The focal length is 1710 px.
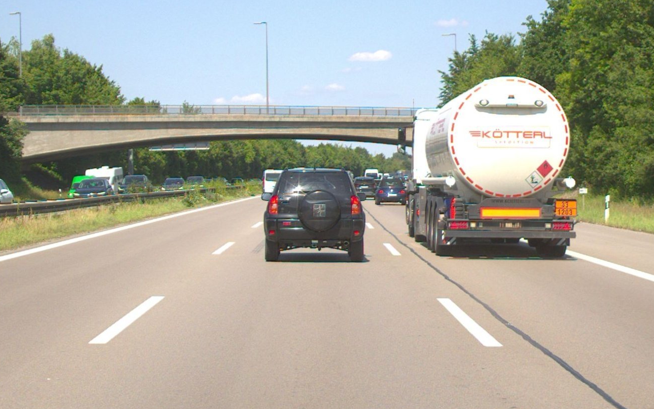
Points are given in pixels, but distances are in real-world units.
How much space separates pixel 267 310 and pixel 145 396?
7.31m

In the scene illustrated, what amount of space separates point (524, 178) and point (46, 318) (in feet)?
48.0

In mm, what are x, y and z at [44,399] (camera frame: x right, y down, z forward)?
(-1901, 1300, 11507)

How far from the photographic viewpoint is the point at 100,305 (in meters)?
19.3

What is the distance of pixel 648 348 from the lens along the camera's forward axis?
15443mm

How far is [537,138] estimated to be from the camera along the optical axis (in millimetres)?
30629

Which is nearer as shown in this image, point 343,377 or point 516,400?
point 516,400

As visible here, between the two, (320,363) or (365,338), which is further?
(365,338)

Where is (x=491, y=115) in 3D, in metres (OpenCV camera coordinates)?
(2.97, -1.59, 30.78)

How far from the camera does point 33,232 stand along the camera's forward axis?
37.8 m

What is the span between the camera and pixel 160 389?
12.1 meters

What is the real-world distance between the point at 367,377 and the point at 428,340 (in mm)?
2960

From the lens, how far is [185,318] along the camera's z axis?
18.0 metres

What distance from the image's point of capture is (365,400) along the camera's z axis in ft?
37.9

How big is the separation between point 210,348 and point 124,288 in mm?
7637

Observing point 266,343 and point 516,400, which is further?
point 266,343

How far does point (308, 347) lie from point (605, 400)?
392cm

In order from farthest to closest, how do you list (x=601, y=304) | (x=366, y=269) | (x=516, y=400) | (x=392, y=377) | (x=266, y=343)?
(x=366, y=269), (x=601, y=304), (x=266, y=343), (x=392, y=377), (x=516, y=400)

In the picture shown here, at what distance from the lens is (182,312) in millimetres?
18807

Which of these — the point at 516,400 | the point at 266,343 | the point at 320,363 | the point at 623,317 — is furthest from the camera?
the point at 623,317

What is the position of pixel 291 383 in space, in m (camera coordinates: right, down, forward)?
(-0.26, 1.29, 12.43)

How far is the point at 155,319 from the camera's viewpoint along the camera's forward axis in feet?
58.7

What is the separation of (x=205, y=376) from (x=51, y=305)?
6690 millimetres
